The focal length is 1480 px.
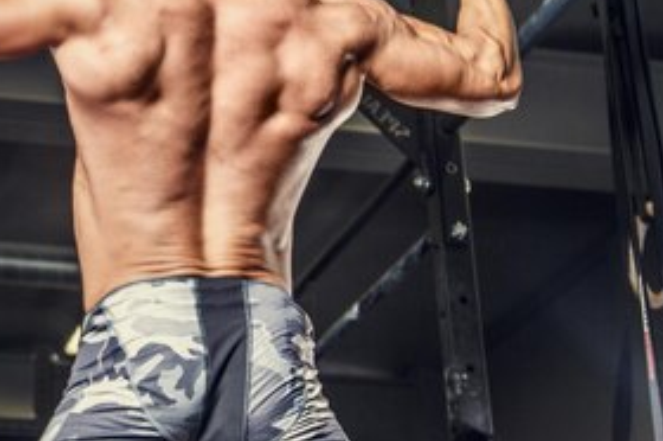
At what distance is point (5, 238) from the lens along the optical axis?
8.16 metres

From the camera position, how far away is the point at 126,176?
228cm

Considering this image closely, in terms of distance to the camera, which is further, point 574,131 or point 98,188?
point 574,131

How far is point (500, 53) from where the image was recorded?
2.67 m

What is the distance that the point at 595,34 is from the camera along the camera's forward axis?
6.91m

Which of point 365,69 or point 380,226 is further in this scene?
point 380,226

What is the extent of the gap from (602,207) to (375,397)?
260 cm

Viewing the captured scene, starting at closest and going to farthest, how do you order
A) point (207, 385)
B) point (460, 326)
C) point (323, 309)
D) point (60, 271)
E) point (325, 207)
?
point (207, 385)
point (460, 326)
point (60, 271)
point (325, 207)
point (323, 309)

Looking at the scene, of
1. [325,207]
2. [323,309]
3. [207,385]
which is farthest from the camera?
[323,309]

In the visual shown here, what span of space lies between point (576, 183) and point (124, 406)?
536 centimetres

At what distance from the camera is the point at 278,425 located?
221cm

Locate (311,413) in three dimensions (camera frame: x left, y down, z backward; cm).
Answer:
(3, 29, -225)

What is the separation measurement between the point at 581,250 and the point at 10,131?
3826mm

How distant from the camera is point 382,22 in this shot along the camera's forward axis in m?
2.53

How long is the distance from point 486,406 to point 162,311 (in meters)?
1.46

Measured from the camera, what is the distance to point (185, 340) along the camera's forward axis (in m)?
2.19

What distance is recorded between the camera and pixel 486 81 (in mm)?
2628

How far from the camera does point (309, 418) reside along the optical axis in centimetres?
224

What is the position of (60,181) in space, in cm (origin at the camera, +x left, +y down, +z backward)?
(141, -21, -763)

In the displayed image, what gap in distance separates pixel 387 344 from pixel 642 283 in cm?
685

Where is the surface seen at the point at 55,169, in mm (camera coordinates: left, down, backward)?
(1420, -264, -7528)

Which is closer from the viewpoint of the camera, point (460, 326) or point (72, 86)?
point (72, 86)

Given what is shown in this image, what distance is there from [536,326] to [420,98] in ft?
23.4
